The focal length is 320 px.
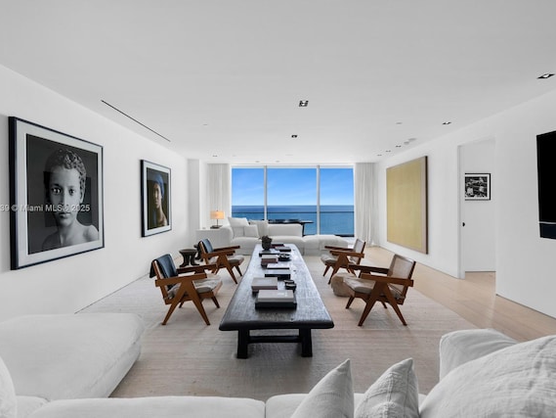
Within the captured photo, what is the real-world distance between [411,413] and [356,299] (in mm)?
3734

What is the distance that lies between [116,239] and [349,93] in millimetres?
3902

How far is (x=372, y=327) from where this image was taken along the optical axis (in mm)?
3386

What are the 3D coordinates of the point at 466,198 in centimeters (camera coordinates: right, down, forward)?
(360, -21, 603)

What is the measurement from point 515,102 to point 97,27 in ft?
15.0

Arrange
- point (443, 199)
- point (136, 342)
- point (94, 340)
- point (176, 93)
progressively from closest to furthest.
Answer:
1. point (94, 340)
2. point (136, 342)
3. point (176, 93)
4. point (443, 199)

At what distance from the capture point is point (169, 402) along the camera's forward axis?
1431 mm

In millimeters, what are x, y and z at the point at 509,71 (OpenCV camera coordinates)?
(2216, -1309, 3019)

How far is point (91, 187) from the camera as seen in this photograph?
407 centimetres

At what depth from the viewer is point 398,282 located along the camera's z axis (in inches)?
130

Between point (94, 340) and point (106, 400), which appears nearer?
point (106, 400)

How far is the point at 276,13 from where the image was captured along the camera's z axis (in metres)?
2.06

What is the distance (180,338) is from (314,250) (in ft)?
16.8

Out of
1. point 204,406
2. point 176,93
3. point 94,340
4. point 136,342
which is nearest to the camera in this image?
point 204,406

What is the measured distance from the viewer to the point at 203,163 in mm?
9715

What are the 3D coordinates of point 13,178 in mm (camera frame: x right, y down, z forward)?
(-2389, -273, 2840)

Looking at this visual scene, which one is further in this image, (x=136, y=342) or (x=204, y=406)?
(x=136, y=342)

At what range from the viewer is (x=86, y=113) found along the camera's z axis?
4039 millimetres

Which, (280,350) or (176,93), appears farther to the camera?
(176,93)

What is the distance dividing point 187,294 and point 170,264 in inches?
18.3

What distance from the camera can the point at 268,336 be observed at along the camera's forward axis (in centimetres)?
287

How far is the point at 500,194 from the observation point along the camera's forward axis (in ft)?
14.6

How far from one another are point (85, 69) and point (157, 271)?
6.85ft
